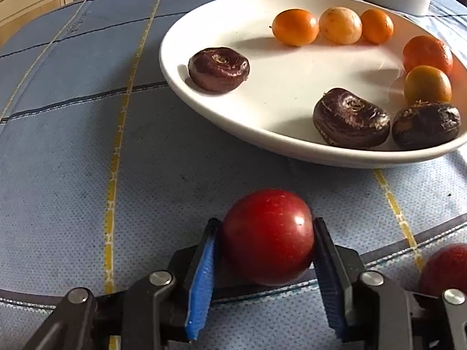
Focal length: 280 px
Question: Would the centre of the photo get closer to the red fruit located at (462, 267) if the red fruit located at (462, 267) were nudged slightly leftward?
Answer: yes

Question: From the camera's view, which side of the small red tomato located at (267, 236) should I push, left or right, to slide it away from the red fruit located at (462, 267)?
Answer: right

